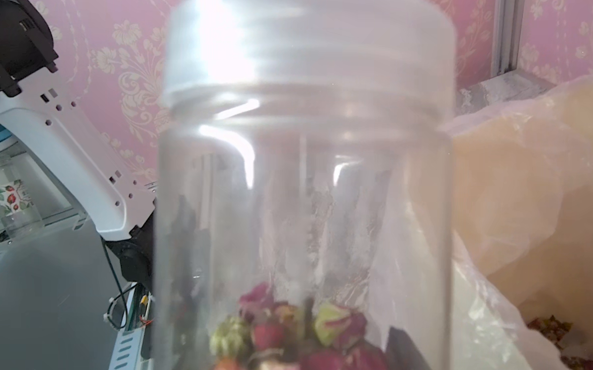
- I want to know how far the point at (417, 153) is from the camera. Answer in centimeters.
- Around 6.5 cm.
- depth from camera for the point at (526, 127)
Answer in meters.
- Around 0.201 m.
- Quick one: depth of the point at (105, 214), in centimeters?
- Around 40.3 cm.
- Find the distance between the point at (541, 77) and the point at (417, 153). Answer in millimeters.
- Around 805 mm.
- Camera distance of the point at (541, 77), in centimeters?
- Around 67.6 cm.
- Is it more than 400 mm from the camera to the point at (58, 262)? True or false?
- True.
